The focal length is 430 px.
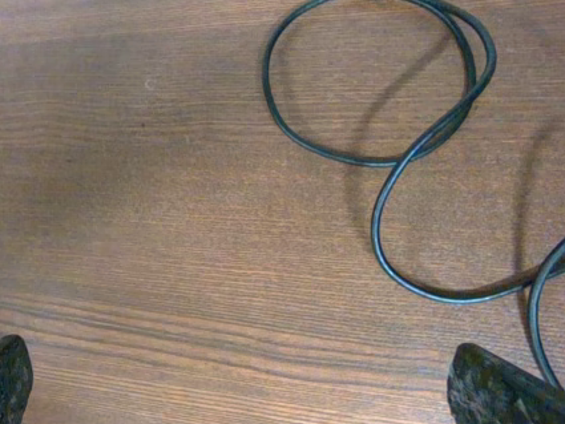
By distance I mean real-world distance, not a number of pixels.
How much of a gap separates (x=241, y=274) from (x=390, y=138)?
0.146 metres

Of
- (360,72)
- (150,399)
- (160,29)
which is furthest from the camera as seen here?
(160,29)

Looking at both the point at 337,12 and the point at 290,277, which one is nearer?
the point at 290,277

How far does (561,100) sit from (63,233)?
38.3 cm

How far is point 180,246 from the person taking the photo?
32.4cm

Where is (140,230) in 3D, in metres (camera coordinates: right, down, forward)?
(-0.112, 0.015, 0.331)

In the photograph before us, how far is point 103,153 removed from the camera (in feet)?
1.152

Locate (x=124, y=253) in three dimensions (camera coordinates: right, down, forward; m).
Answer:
(-0.124, 0.032, 0.329)

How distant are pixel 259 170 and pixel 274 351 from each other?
0.430ft

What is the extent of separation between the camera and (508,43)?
324 millimetres

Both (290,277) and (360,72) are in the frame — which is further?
(360,72)

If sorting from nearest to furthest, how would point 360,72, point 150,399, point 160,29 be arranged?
point 150,399 → point 360,72 → point 160,29

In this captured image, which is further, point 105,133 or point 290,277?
point 105,133

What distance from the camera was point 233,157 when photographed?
334 mm

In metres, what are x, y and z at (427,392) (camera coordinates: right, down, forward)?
(0.090, 0.113, 0.281)

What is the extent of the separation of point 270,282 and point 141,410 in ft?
0.425

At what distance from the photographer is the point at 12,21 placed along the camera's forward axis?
0.399 metres

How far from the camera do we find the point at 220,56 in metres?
0.356

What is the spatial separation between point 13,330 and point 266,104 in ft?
0.888

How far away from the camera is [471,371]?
9.1cm

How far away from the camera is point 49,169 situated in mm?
355

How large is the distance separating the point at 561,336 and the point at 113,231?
314mm

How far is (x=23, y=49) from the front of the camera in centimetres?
38.9
